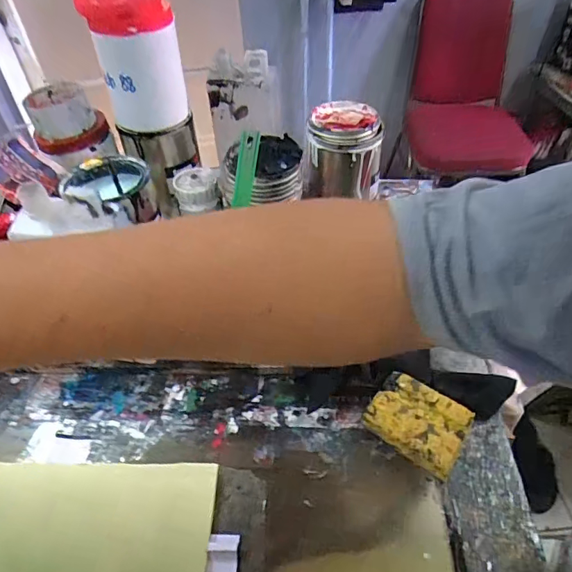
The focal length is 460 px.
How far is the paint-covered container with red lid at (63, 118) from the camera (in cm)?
64.2
